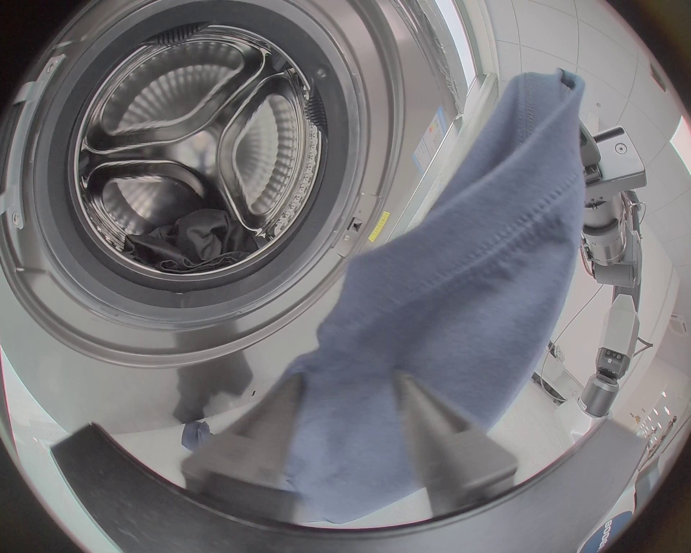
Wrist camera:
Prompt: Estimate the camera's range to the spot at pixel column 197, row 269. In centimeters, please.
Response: The spot at pixel column 197, row 269 sits about 21.8 centimeters away.

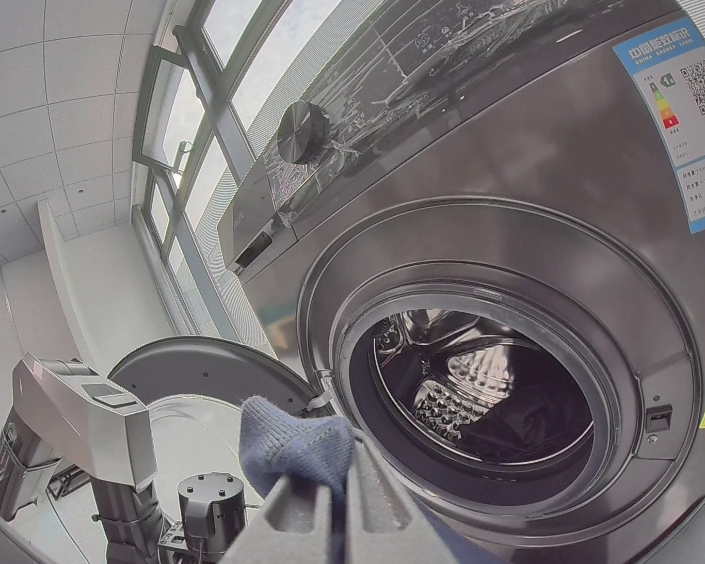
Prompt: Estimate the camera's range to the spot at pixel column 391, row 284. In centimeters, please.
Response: The spot at pixel column 391, row 284 sits about 25.1 centimeters away.

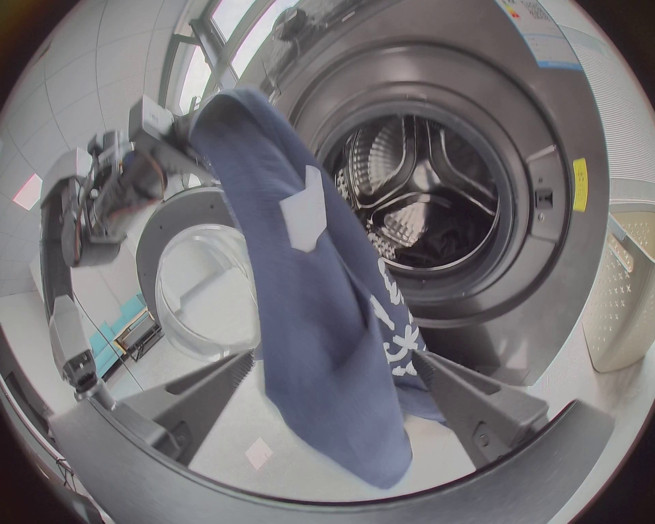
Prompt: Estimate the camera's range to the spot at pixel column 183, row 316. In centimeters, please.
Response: The spot at pixel column 183, row 316 sits about 34.8 centimeters away.

